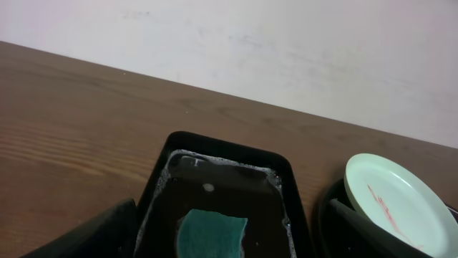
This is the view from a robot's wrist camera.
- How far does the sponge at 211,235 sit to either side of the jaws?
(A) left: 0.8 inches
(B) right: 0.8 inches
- A
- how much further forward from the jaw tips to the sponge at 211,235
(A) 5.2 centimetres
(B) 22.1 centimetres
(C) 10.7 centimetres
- C
